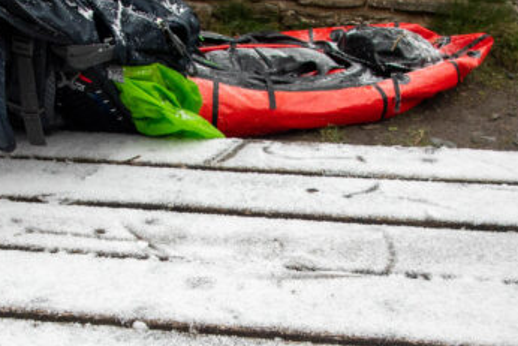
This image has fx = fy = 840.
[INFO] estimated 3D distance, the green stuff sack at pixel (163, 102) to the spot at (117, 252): 0.50 m
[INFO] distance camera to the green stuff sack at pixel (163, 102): 1.61 m
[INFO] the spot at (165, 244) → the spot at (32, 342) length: 0.24 m
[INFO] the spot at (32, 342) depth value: 1.09 m
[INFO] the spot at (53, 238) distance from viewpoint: 1.23 m
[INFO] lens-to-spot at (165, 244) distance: 1.22 m
